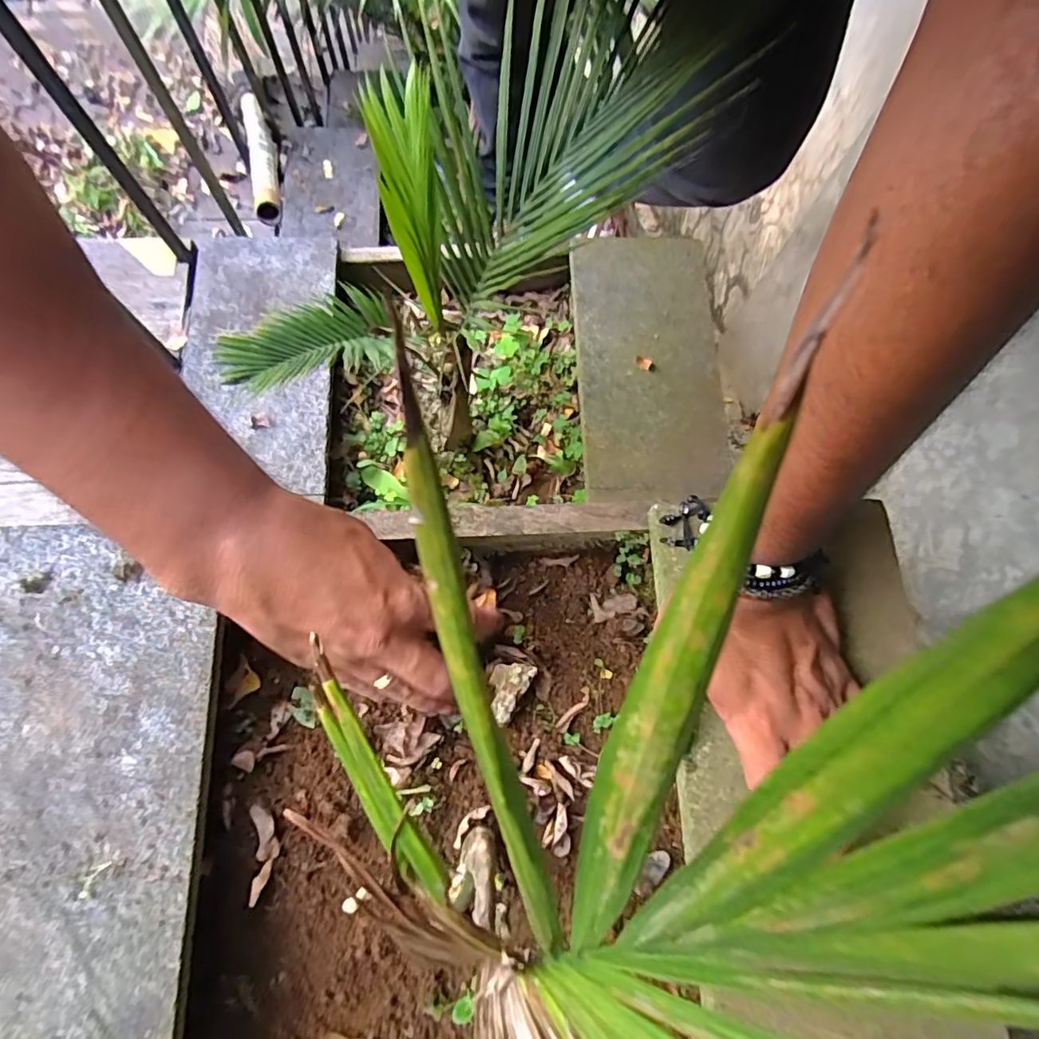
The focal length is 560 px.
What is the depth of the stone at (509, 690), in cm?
37.8
